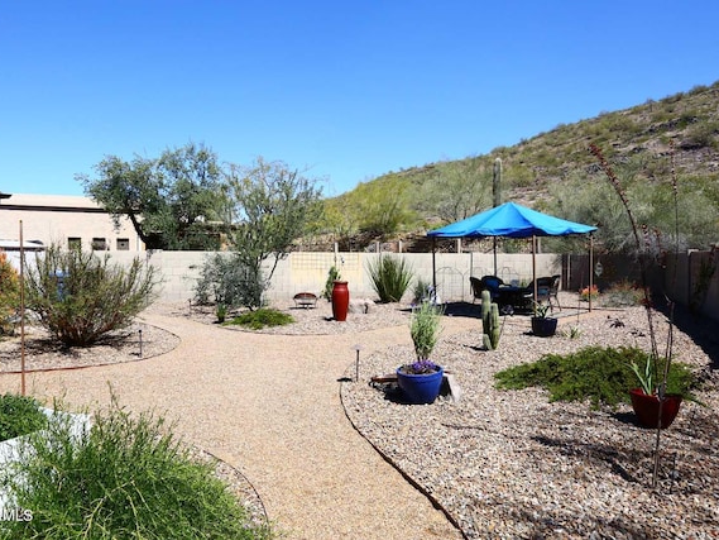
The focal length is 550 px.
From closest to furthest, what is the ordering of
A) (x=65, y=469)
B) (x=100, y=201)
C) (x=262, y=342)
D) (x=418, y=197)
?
(x=65, y=469) < (x=262, y=342) < (x=100, y=201) < (x=418, y=197)

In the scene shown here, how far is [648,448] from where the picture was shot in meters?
4.64

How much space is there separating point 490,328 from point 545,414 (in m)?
3.33

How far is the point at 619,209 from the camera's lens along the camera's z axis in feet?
68.5

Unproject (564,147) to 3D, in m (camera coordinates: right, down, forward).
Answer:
(14.94, -8.95, 40.39)

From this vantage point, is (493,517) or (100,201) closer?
(493,517)

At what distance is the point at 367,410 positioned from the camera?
237 inches

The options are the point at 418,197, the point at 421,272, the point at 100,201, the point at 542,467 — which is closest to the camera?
the point at 542,467

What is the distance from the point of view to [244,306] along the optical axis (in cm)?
1463

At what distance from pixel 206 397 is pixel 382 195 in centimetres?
2227

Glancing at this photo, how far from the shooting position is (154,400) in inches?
249

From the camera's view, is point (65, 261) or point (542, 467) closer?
point (542, 467)

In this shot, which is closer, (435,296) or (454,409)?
(454,409)

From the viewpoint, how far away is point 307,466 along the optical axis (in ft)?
14.9

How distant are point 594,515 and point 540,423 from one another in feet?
6.17

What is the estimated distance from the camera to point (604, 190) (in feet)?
71.8

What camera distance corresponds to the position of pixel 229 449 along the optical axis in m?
4.86

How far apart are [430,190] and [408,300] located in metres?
14.9

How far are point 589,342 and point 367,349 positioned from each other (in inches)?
152

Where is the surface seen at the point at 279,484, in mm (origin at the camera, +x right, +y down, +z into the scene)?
(-607, 1634, 4145)

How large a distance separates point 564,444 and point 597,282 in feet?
52.5

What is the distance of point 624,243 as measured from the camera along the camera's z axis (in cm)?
1989

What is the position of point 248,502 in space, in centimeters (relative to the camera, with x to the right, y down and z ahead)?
(-78, 162, 379)
